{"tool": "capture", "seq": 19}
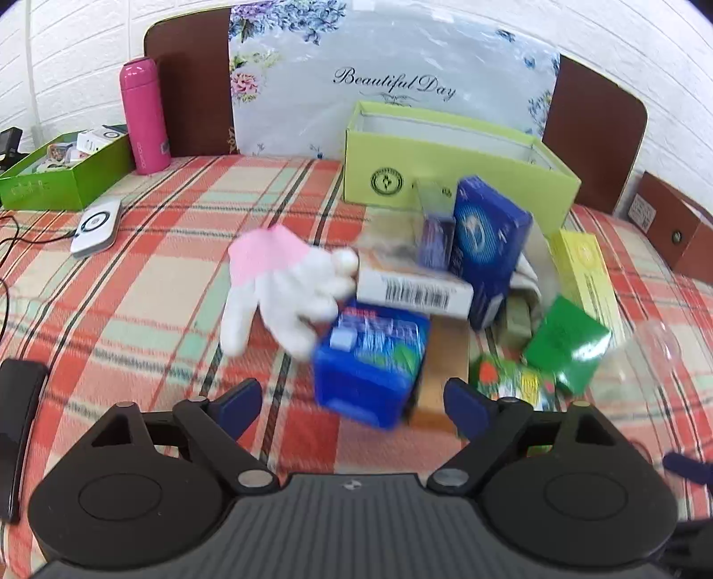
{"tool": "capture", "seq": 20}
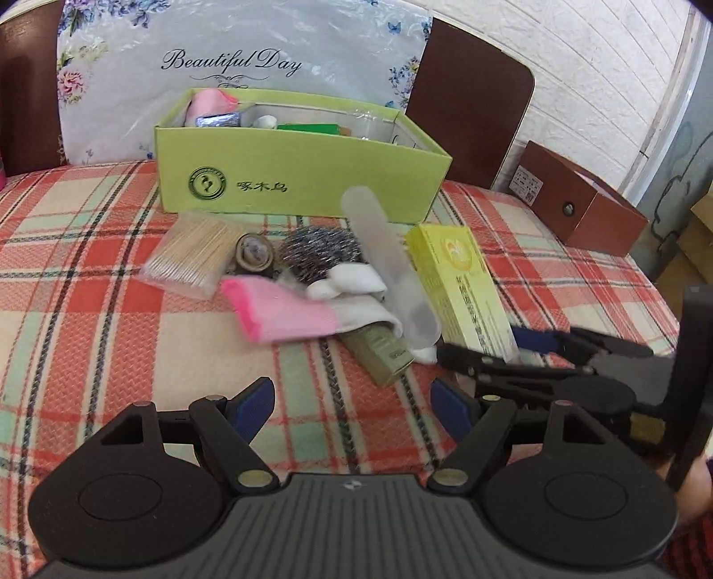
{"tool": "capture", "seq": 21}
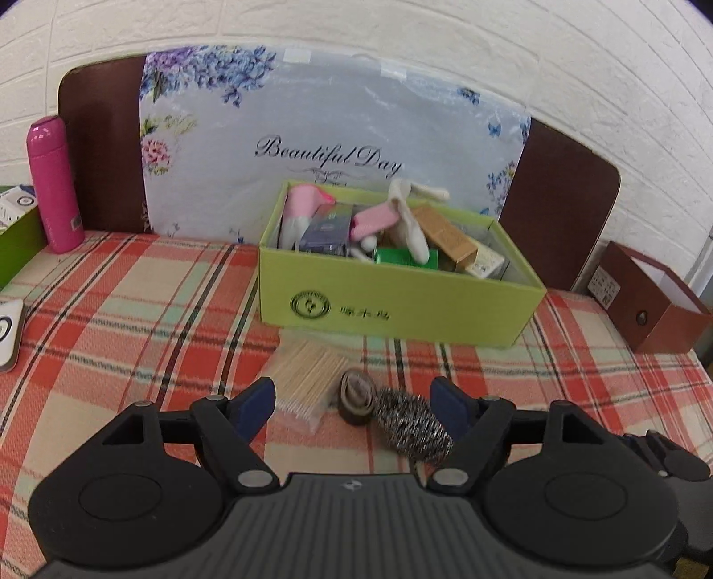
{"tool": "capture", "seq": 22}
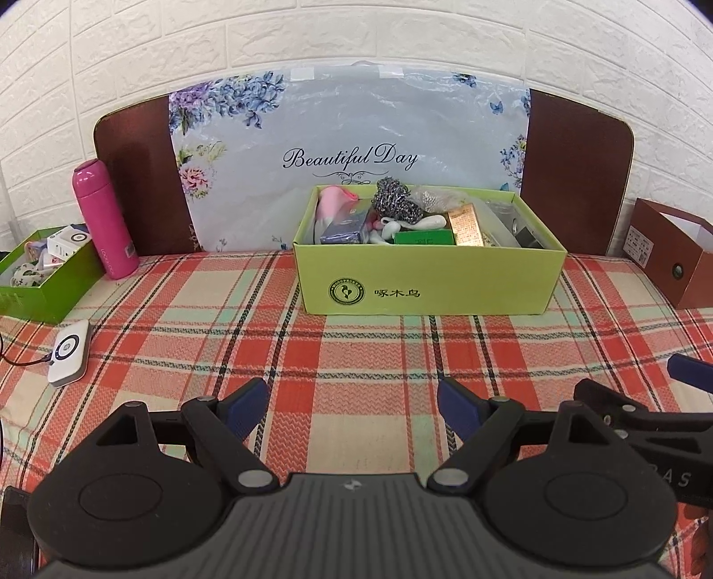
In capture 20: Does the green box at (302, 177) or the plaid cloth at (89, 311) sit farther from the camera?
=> the green box
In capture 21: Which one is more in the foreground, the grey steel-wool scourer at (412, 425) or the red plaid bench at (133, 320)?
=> the grey steel-wool scourer
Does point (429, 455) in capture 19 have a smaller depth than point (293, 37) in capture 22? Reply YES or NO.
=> YES
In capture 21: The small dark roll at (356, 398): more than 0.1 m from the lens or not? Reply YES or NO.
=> YES
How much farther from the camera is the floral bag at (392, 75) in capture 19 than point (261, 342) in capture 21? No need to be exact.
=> 0.09 m
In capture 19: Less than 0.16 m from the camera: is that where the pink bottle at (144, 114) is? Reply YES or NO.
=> NO
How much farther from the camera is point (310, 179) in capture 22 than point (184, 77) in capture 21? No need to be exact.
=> 0.14 m
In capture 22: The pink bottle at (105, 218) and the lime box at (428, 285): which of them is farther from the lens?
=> the pink bottle
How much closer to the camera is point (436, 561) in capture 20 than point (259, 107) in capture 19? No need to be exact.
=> 0.39 m
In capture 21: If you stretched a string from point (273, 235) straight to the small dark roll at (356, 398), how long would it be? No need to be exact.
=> around 0.17 m
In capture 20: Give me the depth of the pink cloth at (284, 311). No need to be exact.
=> around 0.20 m
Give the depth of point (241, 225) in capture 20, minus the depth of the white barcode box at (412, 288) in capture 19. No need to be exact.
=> 0.10 m
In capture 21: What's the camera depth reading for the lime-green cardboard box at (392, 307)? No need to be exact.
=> around 0.30 m
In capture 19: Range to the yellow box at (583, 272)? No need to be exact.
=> around 0.25 m
